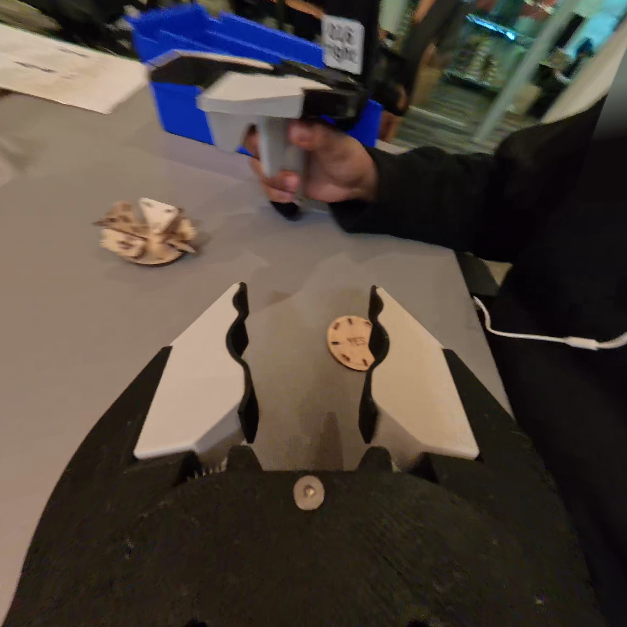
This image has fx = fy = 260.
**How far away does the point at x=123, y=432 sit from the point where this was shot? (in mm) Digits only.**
64

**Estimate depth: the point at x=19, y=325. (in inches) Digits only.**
6.8

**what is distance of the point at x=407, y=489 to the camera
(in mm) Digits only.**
51

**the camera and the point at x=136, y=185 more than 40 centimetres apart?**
No

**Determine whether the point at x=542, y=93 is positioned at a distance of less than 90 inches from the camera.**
No

